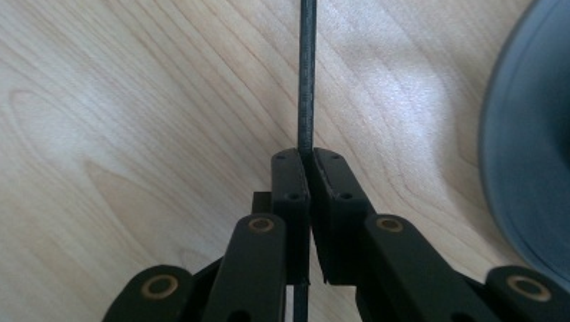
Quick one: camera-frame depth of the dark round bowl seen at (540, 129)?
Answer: 12.0 centimeters
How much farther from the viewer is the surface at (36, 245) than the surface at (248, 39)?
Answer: 2.3 centimeters
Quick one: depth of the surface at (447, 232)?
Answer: 13.5 centimeters
